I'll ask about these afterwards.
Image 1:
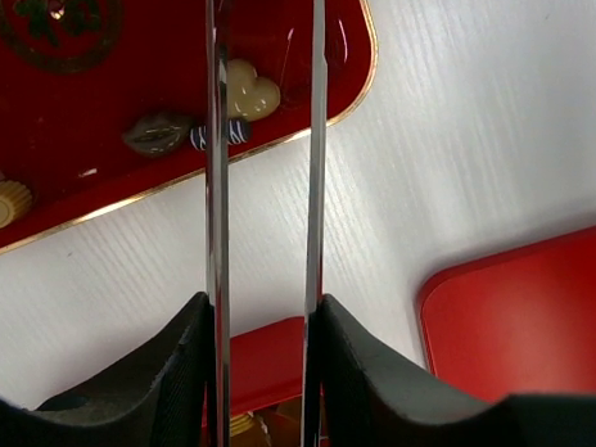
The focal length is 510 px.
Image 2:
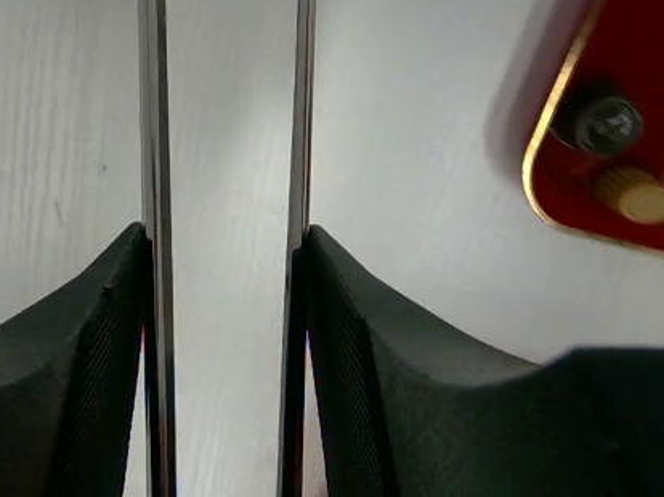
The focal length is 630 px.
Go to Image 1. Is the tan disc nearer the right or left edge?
Left
